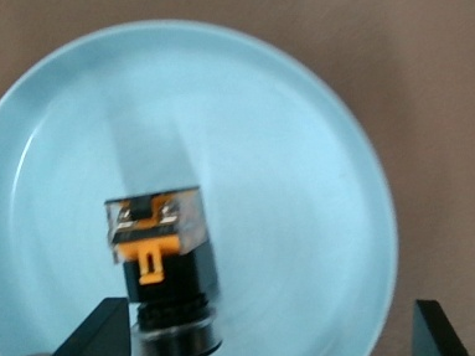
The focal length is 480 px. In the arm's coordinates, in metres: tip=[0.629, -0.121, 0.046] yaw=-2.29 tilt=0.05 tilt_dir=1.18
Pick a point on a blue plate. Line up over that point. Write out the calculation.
Blue plate: pixel (150, 107)
Going straight down, the gripper lands at: (283, 273)
Offset right in the picture ≈ -0.056 m
Offset up in the picture ≈ 0.075 m
Picture right, in the arm's axes = (cos(yaw), sin(yaw)) = (cos(-2.29), sin(-2.29)) = (-0.659, -0.752)
Picture up, in the arm's axes = (-sin(yaw), cos(yaw)) = (0.752, -0.659)
Move = offset right × picture right + offset up × picture up = -0.056 × (-0.659, -0.752) + 0.075 × (0.752, -0.659) = (0.093, -0.007) m
New position = tip + move = (0.629, -0.121) + (0.093, -0.007) = (0.722, -0.128) m
Length of the move = √(0.093² + (-0.007)²) = 0.093 m
Already lined up (within 0.02 m)? 0.093 ≥ 0.02, so no
